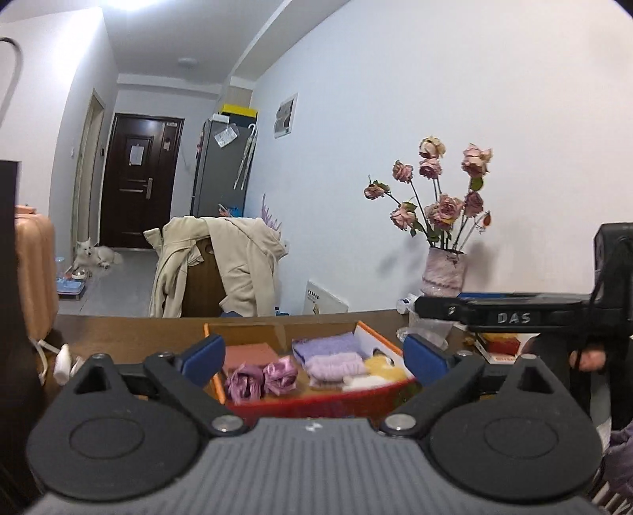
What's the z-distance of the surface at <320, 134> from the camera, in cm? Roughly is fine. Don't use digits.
one hundred seventy-four centimetres

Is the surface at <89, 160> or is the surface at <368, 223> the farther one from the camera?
the surface at <89, 160>

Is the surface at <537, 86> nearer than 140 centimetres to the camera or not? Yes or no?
yes

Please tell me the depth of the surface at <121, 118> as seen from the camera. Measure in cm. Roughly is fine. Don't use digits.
three hundred thirty-eight centimetres

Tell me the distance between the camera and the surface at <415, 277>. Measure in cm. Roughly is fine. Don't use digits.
one hundred seven centimetres

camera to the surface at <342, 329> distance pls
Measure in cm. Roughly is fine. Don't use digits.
sixty-two centimetres

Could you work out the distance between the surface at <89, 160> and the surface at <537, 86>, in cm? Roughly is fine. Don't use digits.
four hundred thirty-four centimetres

